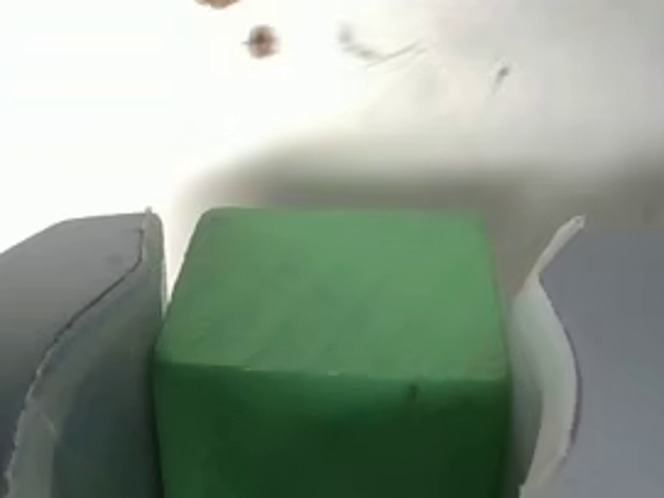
Q1. Quick one: depth of point (160,180)? Report lengths in centimetres. Round it.
A1. Roughly 18 centimeters

Q2. What's the distance to point (8,204) from the camera position? Report lengths in centimetres. Round it.
A2. Roughly 18 centimeters

Q3. What is the Euclidean distance between point (109,177) and point (160,180)? Report lengths in centimetres. Round it.
A3. Roughly 1 centimeter

Q4. What's the depth to point (434,131)? Report lengths in centimetres. Round it.
A4. Roughly 17 centimeters

Q5. Depth of point (109,177) from the viewer? Report lengths in centimetres. Round it.
A5. Roughly 18 centimeters

